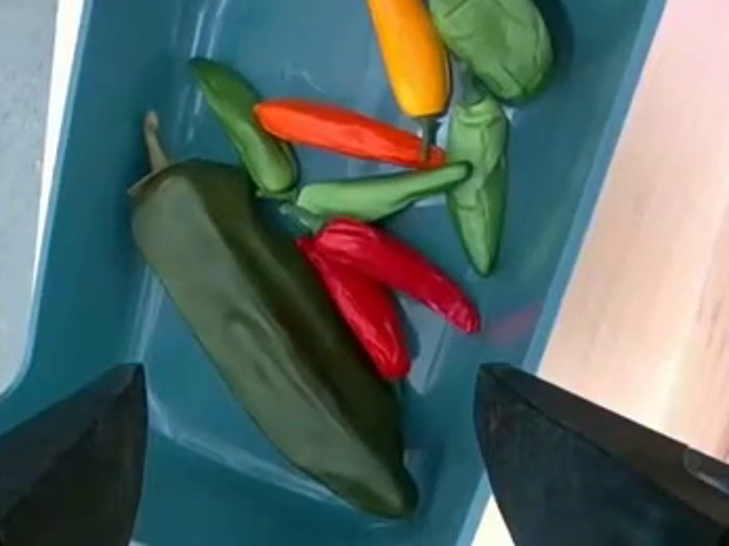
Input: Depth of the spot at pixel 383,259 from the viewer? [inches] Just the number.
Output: 8.2
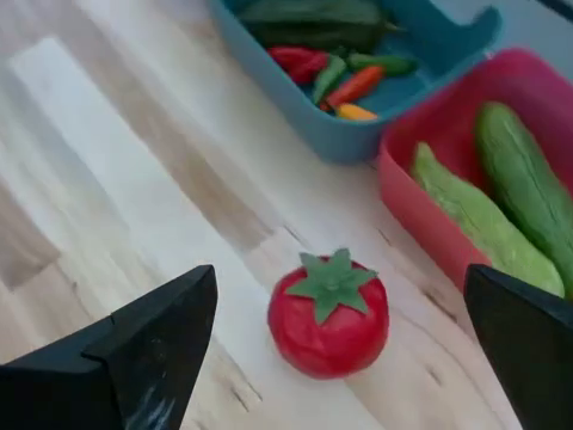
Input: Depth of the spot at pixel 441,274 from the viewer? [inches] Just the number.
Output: 10.2
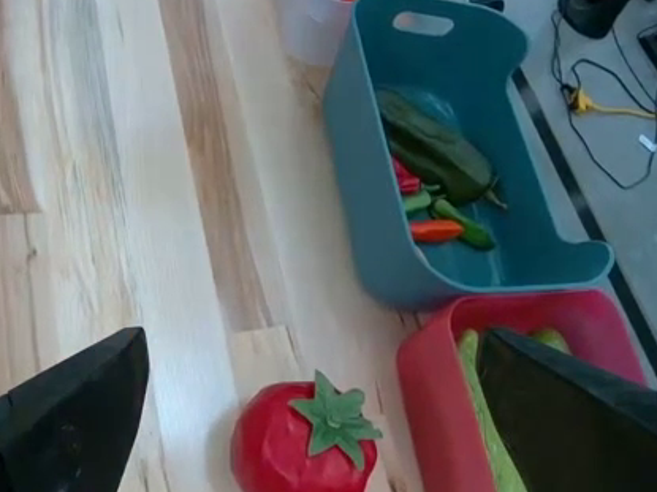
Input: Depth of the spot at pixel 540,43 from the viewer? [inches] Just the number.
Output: 80.1
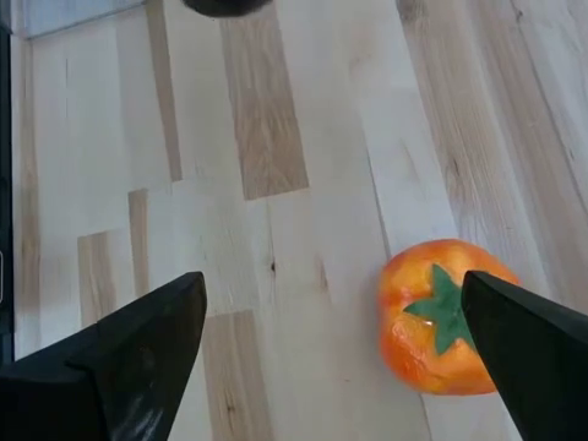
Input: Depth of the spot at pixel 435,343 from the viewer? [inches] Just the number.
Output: 7.1
